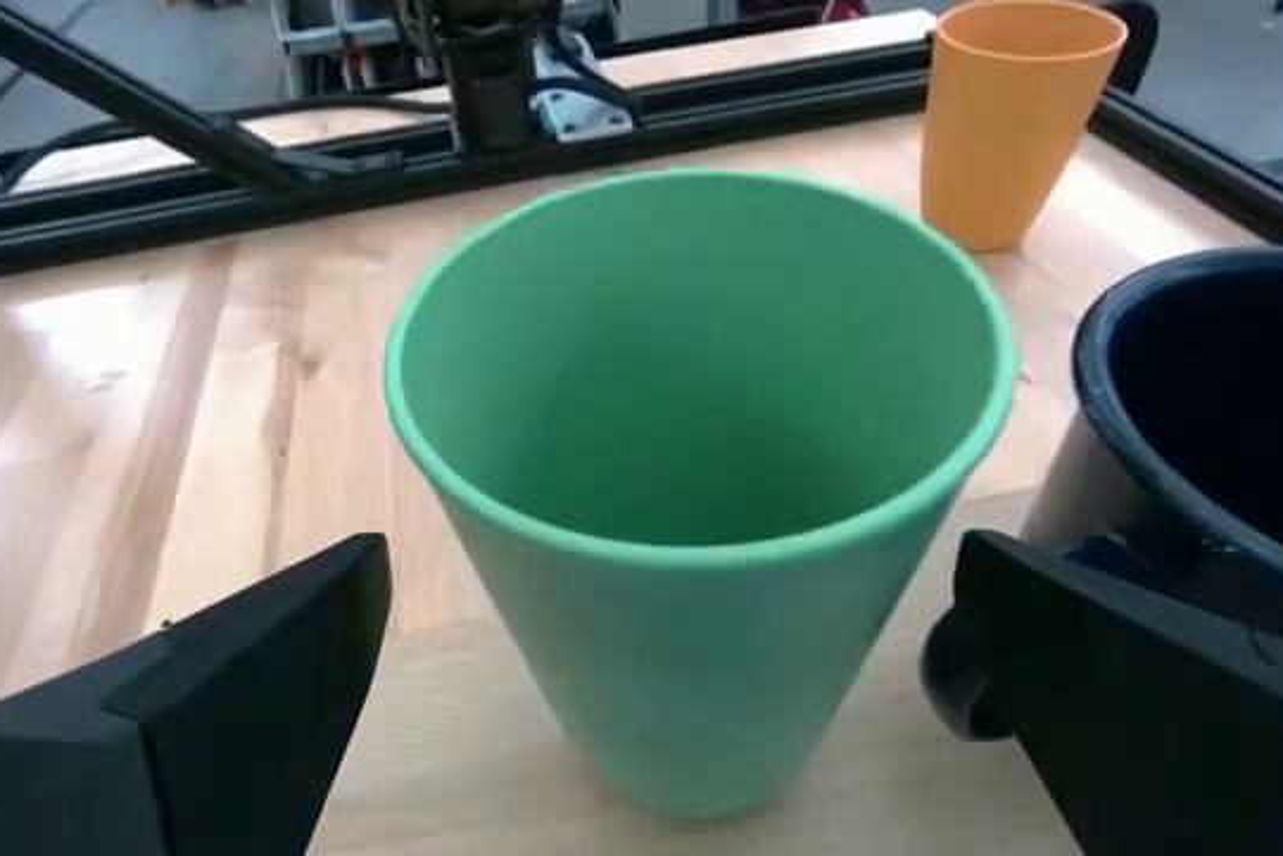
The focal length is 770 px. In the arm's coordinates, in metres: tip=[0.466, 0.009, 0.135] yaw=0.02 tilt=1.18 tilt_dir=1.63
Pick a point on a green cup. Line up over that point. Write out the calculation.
Green cup: at (702, 355)
Going straight down, the gripper lands at: (688, 794)
Error right in the picture ≈ 0.010 m
Error up in the picture ≈ 0.058 m
Picture right, in the arm's axes = (cos(yaw), sin(yaw)) = (cos(0.02), sin(0.02)) = (1.000, 0.020)
Picture up, in the arm's axes = (-sin(yaw), cos(yaw)) = (-0.020, 1.000)
Move = error right · picture right + error up · picture up = 0.010 · (1.000, 0.020) + 0.058 · (-0.020, 1.000) = (0.009, 0.058) m
Goal = tip + move = (0.466, 0.009) + (0.009, 0.058) = (0.475, 0.067) m
Length of the move = √(0.009² + 0.058²) = 0.059 m
Lined up to begin with (within 0.02 m)? 0.059 ≥ 0.02, so no
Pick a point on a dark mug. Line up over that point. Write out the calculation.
Dark mug: at (1193, 502)
Going straight down, the gripper lands at: (688, 794)
Error right in the picture ≈ 0.082 m
Error up in the picture ≈ 0.012 m
Picture right, in the arm's axes = (cos(yaw), sin(yaw)) = (cos(0.02), sin(0.02)) = (1.000, 0.020)
Picture up, in the arm's axes = (-sin(yaw), cos(yaw)) = (-0.020, 1.000)
Move = error right · picture right + error up · picture up = 0.082 · (1.000, 0.020) + 0.012 · (-0.020, 1.000) = (0.082, 0.014) m
Goal = tip + move = (0.466, 0.009) + (0.082, 0.014) = (0.548, 0.023) m
Length of the move = √(0.082² + 0.014²) = 0.083 m
Lined up to begin with (within 0.02 m)? 0.083 ≥ 0.02, so no
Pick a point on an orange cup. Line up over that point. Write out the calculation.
Orange cup: at (1025, 134)
Going straight down, the gripper lands at: (688, 794)
Error right in the picture ≈ 0.179 m
Error up in the picture ≈ 0.278 m
Picture right, in the arm's axes = (cos(yaw), sin(yaw)) = (cos(0.02), sin(0.02)) = (1.000, 0.020)
Picture up, in the arm's axes = (-sin(yaw), cos(yaw)) = (-0.020, 1.000)
Move = error right · picture right + error up · picture up = 0.179 · (1.000, 0.020) + 0.278 · (-0.020, 1.000) = (0.173, 0.282) m
Goal = tip + move = (0.466, 0.009) + (0.173, 0.282) = (0.639, 0.291) m
Length of the move = √(0.173² + 0.282²) = 0.331 m
Lined up to begin with (within 0.02 m)? 0.331 ≥ 0.02, so no
